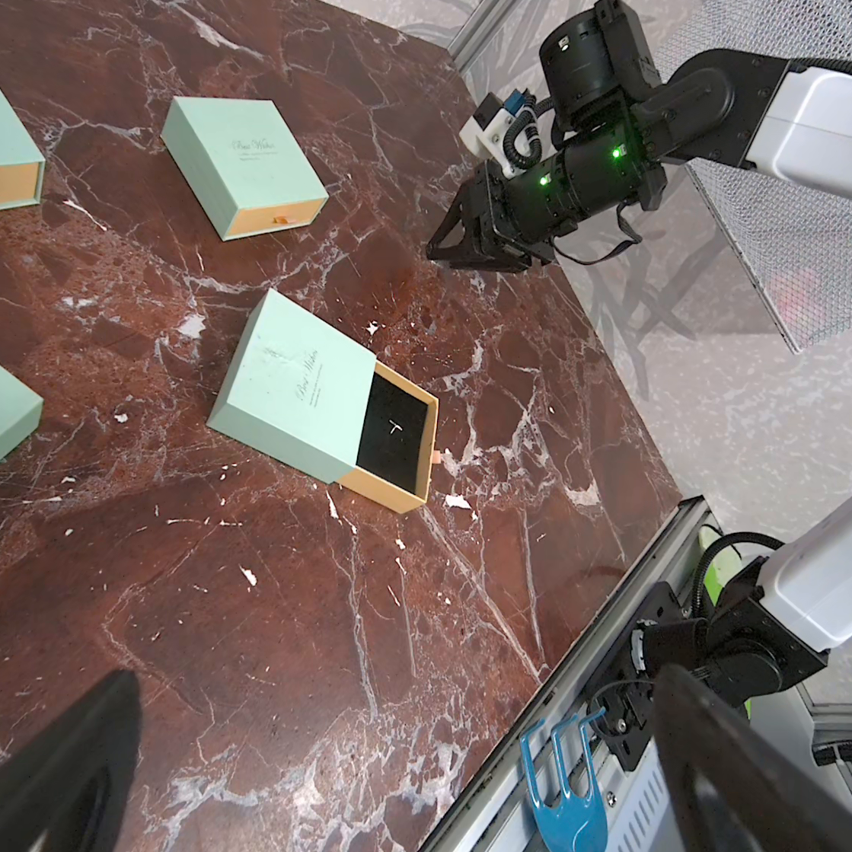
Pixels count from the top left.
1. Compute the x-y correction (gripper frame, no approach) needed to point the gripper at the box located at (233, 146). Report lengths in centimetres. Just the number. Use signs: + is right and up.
-11.9, +7.8
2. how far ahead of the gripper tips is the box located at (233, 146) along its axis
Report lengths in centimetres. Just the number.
35.8
